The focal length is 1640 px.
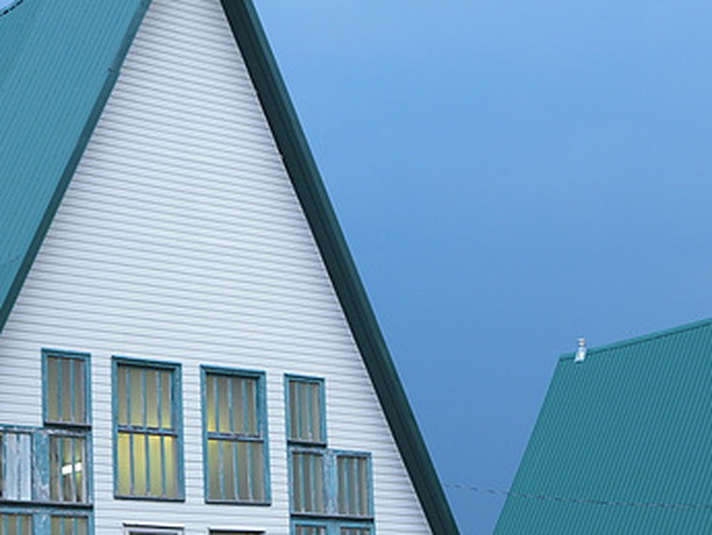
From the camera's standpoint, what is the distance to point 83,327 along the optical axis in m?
23.3

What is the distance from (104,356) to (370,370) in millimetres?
4619

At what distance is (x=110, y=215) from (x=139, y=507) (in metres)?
4.20

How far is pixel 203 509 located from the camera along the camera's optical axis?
2382 centimetres

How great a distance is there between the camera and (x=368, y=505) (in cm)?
2545

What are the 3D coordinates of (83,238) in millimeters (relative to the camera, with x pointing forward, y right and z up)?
(23556, -3859, 404)

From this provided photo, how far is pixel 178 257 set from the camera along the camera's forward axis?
80.2ft

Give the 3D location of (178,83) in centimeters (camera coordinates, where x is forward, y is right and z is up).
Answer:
(2522, -268, 278)

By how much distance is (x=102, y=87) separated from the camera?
23.3 metres

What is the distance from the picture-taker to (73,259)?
2337cm

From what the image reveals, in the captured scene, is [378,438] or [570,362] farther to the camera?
[570,362]

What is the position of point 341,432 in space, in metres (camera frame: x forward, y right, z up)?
(25.50, -0.23, -2.56)

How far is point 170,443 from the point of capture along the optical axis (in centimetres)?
2379

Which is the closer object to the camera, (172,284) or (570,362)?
(172,284)

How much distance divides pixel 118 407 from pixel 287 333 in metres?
3.16

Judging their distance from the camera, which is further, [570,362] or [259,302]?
[570,362]

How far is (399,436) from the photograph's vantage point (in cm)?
2596

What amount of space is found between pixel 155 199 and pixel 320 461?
185 inches

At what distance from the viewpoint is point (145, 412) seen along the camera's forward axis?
931 inches

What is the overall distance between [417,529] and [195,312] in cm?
504

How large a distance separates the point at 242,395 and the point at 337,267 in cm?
256
